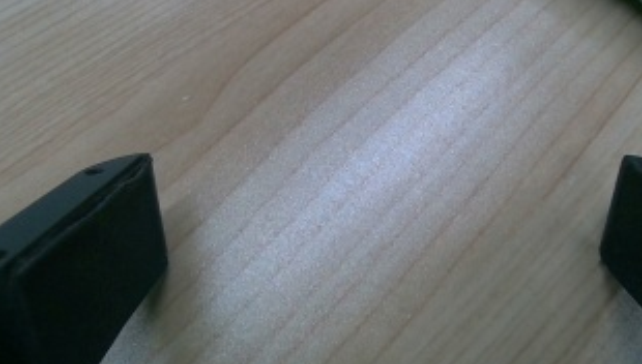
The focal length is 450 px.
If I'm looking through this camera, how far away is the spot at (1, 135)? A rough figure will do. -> 113 mm
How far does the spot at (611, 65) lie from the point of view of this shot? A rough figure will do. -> 112 mm
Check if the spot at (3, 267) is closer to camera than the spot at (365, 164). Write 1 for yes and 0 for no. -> 1
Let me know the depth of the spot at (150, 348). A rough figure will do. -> 92 mm
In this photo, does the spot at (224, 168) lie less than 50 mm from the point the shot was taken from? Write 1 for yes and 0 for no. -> 0
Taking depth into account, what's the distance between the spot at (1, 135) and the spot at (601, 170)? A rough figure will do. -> 143 mm
